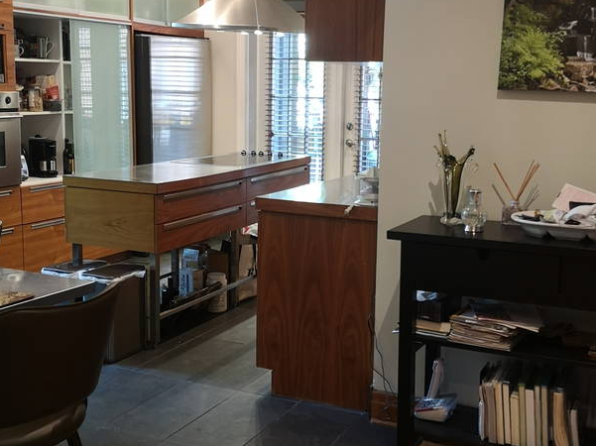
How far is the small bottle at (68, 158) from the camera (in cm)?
628.5
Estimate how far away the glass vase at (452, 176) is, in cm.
309.5
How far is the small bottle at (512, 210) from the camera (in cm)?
309.2
